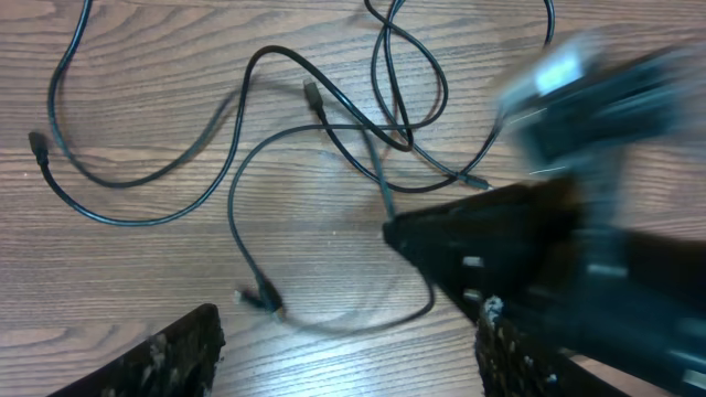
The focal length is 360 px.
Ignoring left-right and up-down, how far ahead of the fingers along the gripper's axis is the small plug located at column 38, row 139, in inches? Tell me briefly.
Looks like 9.0 inches.

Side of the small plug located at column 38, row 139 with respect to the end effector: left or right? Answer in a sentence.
It's left for the small plug located at column 38, row 139.

